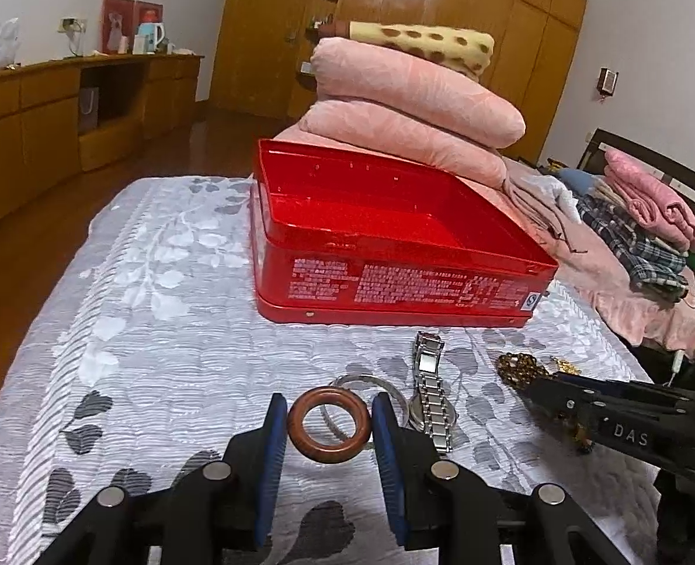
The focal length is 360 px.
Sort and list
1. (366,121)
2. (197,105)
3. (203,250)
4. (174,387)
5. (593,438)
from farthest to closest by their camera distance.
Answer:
1. (197,105)
2. (366,121)
3. (203,250)
4. (174,387)
5. (593,438)

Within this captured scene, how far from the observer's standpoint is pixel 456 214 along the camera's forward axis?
0.436 metres

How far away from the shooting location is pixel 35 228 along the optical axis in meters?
1.009

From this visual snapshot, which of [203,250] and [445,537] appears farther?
[203,250]

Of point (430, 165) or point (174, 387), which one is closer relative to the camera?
point (174, 387)

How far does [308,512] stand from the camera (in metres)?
0.131

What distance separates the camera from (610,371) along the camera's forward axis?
0.285 meters

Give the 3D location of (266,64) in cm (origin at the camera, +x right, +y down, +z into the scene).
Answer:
(-82.6, -235.7, 327.4)

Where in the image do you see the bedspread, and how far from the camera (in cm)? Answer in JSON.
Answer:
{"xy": [143, 333], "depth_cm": 18.9}

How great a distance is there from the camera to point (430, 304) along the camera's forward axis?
254 mm

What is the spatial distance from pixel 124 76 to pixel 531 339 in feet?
7.855

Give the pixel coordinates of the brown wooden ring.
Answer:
[330,431]

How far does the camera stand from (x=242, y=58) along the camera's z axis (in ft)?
10.659

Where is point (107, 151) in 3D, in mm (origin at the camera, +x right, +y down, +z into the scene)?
(-1258, -731, 1506)

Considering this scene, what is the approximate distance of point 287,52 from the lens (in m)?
3.189

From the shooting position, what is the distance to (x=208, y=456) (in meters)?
0.142

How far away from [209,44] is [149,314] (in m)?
4.032

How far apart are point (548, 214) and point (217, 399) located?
1013 mm

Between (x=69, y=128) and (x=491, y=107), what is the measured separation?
1.728 meters
